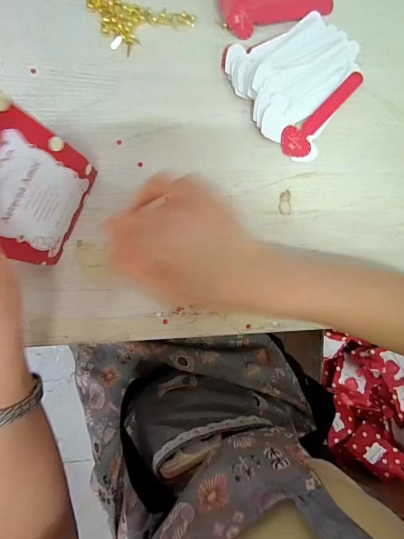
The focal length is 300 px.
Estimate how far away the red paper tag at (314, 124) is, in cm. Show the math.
Edge pixels: (356, 70), (292, 159)
True size ≈ 11.8 cm
Apparent size = √((356 − 292)² + (159 − 70)²) = 110 px
Distance from the camera = focal length × true size ÷ apparent size = 300 × 11.8 ÷ 110 = 32.2 cm
